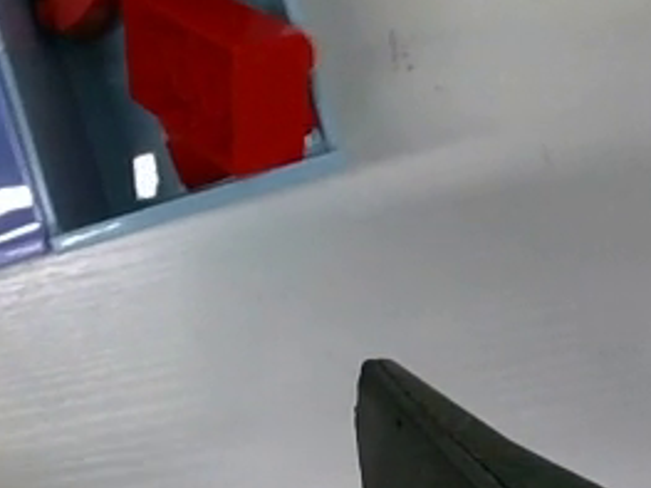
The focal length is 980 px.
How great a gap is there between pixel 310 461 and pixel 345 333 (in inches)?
1.69

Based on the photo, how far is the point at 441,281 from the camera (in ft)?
1.017

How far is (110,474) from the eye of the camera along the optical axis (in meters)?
0.310

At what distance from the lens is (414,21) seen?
304 millimetres

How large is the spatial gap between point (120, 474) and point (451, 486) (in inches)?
8.98

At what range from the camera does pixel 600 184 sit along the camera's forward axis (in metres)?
0.310

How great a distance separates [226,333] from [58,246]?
0.295ft

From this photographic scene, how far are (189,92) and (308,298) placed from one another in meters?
0.092

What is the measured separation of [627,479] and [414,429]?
0.220 meters

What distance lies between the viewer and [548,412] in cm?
31.4

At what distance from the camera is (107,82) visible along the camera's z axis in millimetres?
298

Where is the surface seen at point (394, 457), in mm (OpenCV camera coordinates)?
(8, 27, 127)

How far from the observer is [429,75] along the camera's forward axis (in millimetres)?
306

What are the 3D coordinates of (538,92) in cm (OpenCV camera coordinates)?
(6.3, -4.5, 30.7)

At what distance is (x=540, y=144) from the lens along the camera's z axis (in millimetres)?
308

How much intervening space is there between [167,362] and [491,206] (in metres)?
0.112

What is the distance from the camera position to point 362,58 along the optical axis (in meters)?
0.304

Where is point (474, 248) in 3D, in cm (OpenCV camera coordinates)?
(4.4, 0.2, 31.0)
